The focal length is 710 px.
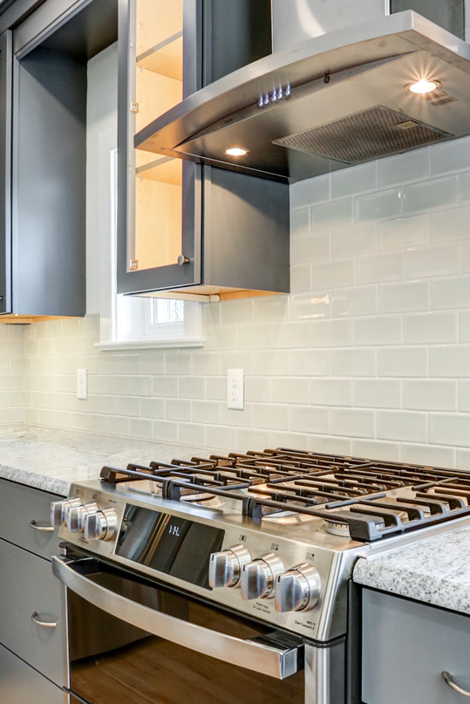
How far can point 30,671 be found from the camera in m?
1.96

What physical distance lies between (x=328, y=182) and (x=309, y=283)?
0.90 feet

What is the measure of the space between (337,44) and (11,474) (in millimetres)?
1423

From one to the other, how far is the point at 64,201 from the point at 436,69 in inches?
81.1

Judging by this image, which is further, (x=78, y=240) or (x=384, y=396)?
(x=78, y=240)

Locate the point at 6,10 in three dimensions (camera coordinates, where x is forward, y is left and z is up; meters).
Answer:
(2.89, 0.88, 1.32)

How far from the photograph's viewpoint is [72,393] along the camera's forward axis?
10.2 feet

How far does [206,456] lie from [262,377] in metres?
0.29

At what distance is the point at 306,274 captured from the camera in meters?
1.99

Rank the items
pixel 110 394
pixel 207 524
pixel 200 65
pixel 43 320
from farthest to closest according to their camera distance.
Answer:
pixel 43 320
pixel 110 394
pixel 200 65
pixel 207 524

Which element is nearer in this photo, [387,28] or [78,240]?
[387,28]

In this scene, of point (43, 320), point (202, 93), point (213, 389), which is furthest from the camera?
point (43, 320)

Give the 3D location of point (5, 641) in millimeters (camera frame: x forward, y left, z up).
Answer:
(2107, 667, -850)

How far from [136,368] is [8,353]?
3.55ft

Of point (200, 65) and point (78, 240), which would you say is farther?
point (78, 240)

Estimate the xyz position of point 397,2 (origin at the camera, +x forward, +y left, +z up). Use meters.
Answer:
(1.42, -0.33, 0.69)

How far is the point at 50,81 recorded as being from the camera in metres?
2.98

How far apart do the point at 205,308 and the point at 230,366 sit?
24cm

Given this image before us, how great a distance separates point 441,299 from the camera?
1.62 metres

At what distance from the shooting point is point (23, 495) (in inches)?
78.3

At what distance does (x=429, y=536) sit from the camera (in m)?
1.04

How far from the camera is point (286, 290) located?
203 cm

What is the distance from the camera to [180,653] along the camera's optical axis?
122cm
